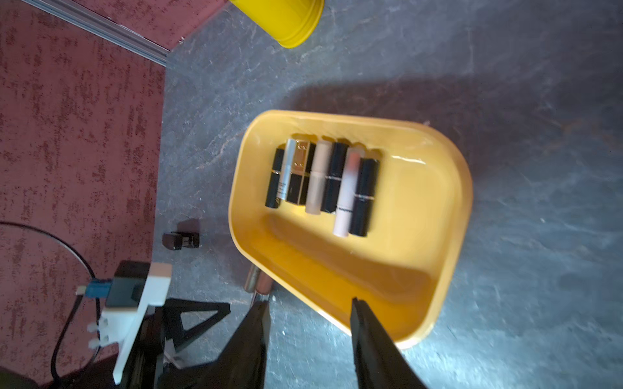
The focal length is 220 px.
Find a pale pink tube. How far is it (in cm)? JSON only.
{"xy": [346, 191], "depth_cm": 24.0}
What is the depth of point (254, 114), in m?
0.371
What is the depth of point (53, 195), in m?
0.497
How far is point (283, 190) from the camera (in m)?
0.288
